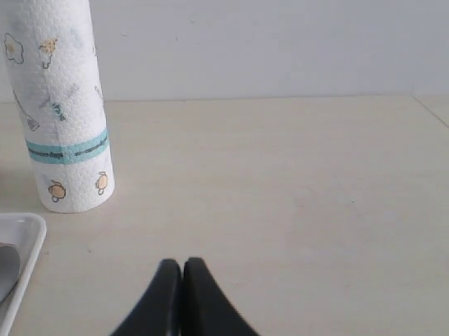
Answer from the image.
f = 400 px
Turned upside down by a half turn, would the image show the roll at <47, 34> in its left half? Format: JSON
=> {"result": "no"}
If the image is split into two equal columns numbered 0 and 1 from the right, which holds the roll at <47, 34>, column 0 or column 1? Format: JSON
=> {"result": "column 1"}
